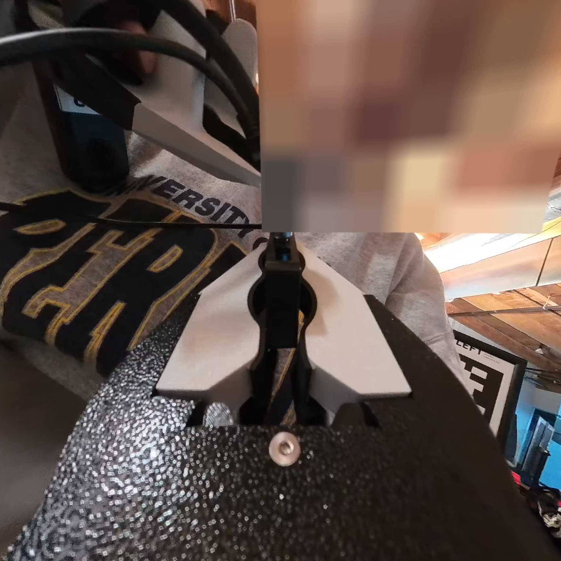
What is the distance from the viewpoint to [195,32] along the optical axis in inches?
3.37

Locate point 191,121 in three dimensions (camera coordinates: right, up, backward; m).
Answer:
(-0.041, 0.073, -0.115)

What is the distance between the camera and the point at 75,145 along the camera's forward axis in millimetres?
176

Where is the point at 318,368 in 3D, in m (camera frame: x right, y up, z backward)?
(0.010, -0.023, -0.070)

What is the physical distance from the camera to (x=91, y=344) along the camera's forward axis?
6.34 inches

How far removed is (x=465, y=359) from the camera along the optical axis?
2.540 feet

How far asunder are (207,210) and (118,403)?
17.5cm

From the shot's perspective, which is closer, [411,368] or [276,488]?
[276,488]

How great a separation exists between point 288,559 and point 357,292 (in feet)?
0.240

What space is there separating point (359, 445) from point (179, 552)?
0.033m

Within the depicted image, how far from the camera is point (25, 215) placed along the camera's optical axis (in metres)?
0.182

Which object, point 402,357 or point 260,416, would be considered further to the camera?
point 260,416

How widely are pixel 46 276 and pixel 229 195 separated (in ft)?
0.463

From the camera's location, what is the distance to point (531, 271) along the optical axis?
257.6cm

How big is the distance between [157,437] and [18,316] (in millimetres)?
174

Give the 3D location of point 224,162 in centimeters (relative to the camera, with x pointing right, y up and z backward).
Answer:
(-2.6, 5.5, -11.7)

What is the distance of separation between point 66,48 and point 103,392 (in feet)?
0.382

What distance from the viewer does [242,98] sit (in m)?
0.094

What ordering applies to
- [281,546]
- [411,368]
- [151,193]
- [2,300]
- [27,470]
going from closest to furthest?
[281,546], [411,368], [27,470], [2,300], [151,193]

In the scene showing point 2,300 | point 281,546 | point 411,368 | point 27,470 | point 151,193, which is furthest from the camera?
point 151,193

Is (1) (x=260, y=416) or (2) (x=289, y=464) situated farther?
(1) (x=260, y=416)

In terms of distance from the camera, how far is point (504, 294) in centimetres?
393.7

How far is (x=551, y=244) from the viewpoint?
247.1 centimetres
